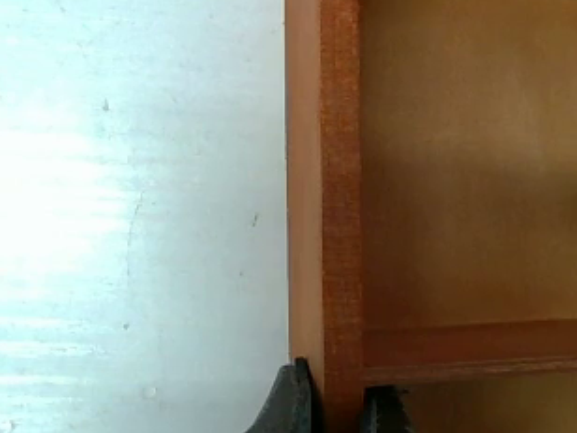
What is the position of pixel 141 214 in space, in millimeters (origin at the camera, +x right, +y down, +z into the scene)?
(-31, 0, 165)

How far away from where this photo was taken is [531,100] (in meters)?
0.174

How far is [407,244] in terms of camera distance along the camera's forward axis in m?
0.171

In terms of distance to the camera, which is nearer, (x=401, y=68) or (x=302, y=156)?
(x=302, y=156)

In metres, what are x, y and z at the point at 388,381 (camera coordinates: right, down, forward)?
(0.017, 0.028, 0.124)

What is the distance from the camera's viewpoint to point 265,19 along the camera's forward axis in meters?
0.169

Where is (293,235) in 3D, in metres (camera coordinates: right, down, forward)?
(0.001, 0.004, 0.157)

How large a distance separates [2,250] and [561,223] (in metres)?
0.127

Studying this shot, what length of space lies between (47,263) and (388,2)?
94 mm

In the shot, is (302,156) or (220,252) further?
(220,252)

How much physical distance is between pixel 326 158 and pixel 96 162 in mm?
65

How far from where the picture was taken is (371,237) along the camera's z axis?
0.170m

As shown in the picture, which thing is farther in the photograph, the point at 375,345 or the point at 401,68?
the point at 401,68

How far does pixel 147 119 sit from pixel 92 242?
29 millimetres

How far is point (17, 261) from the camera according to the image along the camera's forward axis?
6.39 inches

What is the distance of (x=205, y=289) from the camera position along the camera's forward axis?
0.167 meters

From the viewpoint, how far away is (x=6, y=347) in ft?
0.530

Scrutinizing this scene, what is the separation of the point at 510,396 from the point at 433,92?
0.248ft

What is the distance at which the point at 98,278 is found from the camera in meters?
0.164

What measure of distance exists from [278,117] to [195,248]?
3.5cm

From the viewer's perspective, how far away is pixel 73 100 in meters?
0.164
